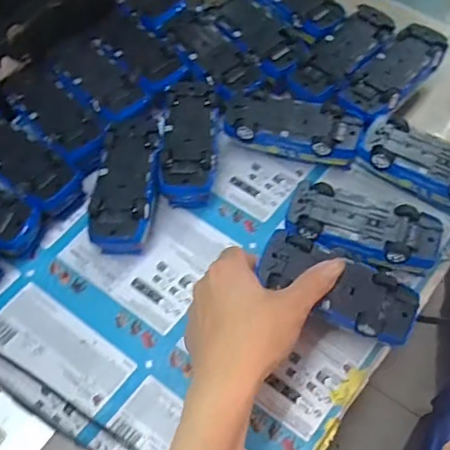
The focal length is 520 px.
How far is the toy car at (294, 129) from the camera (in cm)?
49.7
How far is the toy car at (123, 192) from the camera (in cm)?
47.3
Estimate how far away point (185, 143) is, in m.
0.477
